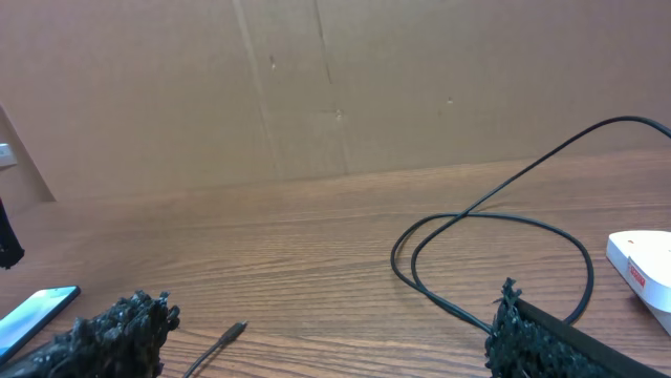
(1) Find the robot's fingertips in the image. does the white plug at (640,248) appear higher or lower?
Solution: Higher.
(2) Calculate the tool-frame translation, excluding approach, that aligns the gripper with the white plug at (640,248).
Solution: Right 10.7 in and down 4.0 in.
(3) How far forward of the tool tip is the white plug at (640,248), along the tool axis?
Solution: Approx. 7.1 in.
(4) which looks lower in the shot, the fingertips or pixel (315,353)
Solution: Pixel (315,353).
